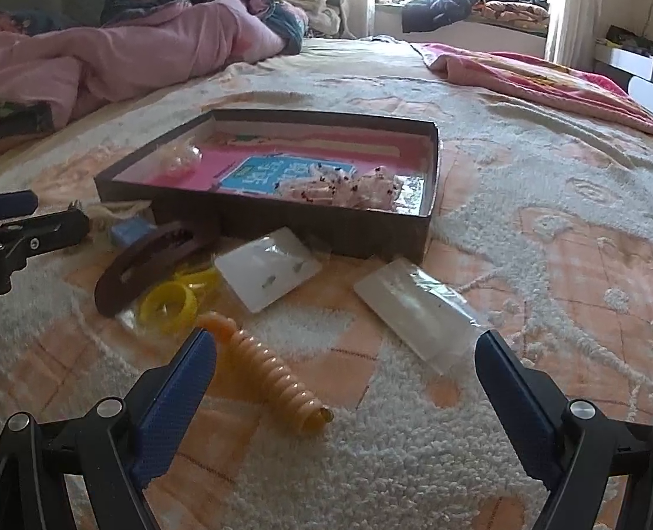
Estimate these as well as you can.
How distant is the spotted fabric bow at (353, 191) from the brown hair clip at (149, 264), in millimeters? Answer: 144
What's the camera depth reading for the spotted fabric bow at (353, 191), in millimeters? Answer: 237
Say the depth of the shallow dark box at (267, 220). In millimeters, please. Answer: 251
